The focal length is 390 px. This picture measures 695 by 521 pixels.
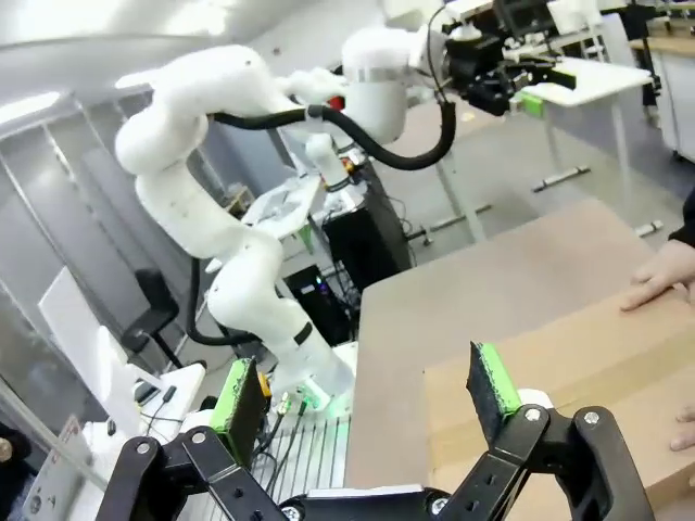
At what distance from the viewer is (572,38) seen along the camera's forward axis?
3.564m

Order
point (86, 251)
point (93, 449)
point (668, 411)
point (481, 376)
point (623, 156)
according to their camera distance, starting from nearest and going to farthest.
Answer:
point (481, 376) → point (668, 411) → point (93, 449) → point (623, 156) → point (86, 251)

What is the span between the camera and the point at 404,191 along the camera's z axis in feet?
11.574

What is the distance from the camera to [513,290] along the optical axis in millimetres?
679

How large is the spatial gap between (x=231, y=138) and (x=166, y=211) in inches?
170.65

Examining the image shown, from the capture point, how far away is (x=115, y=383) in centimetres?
76.8

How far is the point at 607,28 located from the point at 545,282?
465.5 centimetres

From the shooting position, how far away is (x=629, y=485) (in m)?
0.064

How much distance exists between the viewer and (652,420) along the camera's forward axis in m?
0.268

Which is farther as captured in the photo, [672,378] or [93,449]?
[93,449]

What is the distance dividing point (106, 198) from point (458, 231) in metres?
2.810

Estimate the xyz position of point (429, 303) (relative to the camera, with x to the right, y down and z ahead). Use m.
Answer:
(0.161, 0.065, 0.767)

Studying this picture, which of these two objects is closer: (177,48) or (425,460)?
(425,460)

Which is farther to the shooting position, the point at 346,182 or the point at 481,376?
the point at 346,182

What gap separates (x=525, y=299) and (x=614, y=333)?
0.893ft

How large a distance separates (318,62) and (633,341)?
4964 millimetres

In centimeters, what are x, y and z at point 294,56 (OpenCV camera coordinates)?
(-66.8, -267.7, 442.7)

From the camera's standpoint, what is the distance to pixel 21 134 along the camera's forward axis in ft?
6.875

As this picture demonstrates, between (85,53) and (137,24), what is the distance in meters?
0.449

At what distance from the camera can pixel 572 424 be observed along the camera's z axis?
9.0 cm

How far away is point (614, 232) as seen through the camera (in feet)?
2.126

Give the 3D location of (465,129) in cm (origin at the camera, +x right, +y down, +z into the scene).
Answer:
(50.1, -60.1, 156.5)

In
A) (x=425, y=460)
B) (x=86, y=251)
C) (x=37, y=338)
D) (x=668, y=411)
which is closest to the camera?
(x=668, y=411)
